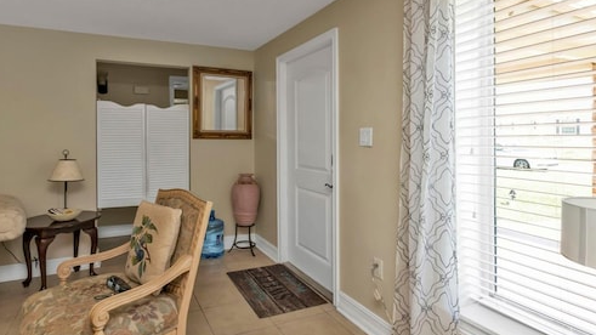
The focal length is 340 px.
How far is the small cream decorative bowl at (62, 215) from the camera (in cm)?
294.1
